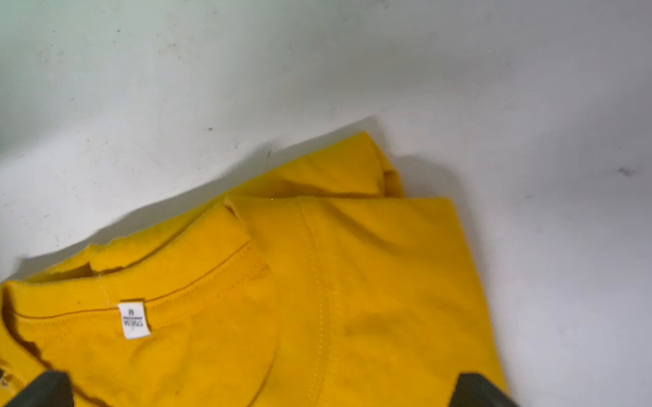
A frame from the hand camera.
What is the depth value of the yellow shirt at (359, 304), in metres? Number only.

0.155

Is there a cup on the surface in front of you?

No, there is no cup in view.

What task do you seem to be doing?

I seem to be handling or folding a piece of clothing on a flat surface.

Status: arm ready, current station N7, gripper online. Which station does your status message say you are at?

The status message says I am at station N7.

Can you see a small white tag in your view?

Yes, a small white tag.

